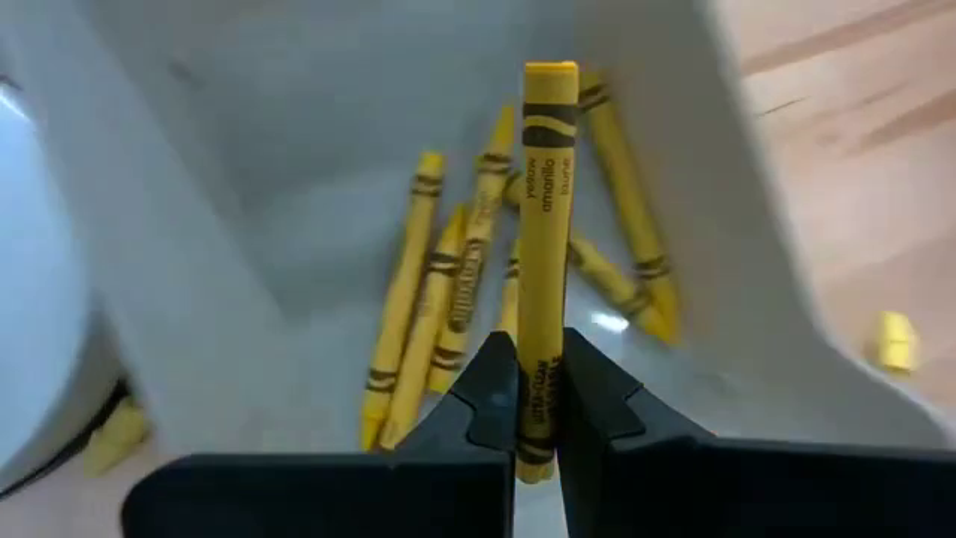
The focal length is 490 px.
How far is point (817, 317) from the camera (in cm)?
12.4
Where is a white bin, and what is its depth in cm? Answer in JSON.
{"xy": [244, 114], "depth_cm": 13.7}
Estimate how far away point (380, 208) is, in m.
0.149
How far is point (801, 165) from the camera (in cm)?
18.6
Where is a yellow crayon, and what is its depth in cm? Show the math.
Position in the image: (496, 159)
Opposite edges: (439, 392), (508, 106)
Size in pixels = sqrt((508 - 439)^2 + (392 - 106)^2) = 294 px
Real size: about 9.1 cm
Distance = focal length * real size / size in pixels = 490 * 9.1 / 294 = 15.2 cm
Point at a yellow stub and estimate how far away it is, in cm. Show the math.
Position in the image: (898, 344)
Opposite edges: (895, 373), (900, 315)
Size in pixels = sqrt((900 - 895)^2 + (373 - 315)^2) = 58 px
Real size: about 2.3 cm
Distance = focal length * real size / size in pixels = 490 * 2.3 / 58 = 19.4 cm
